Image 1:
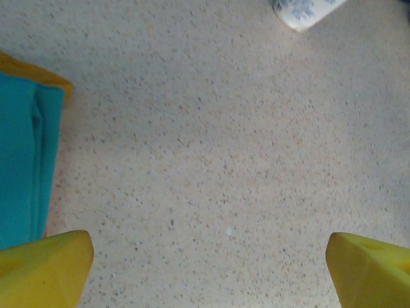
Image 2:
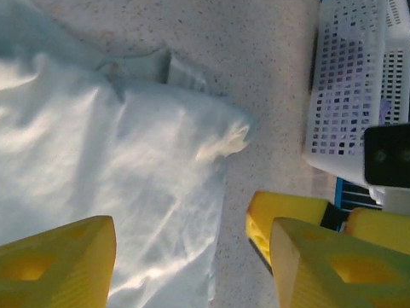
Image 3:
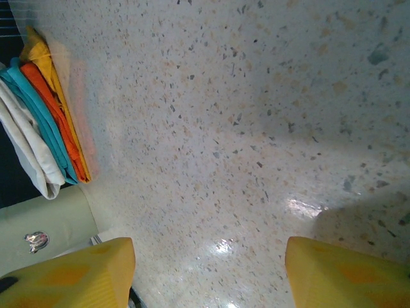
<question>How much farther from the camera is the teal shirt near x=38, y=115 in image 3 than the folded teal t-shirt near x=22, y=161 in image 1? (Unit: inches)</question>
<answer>8.1 inches</answer>
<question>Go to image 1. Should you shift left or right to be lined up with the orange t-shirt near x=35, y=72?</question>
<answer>left</answer>
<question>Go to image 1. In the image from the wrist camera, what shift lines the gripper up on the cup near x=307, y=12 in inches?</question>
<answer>5.2 inches to the right / 3.6 inches up</answer>
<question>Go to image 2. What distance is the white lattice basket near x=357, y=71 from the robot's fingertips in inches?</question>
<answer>approximately 17.2 inches</answer>
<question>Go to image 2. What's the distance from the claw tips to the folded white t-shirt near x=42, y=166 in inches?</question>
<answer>approximately 4.2 inches</answer>
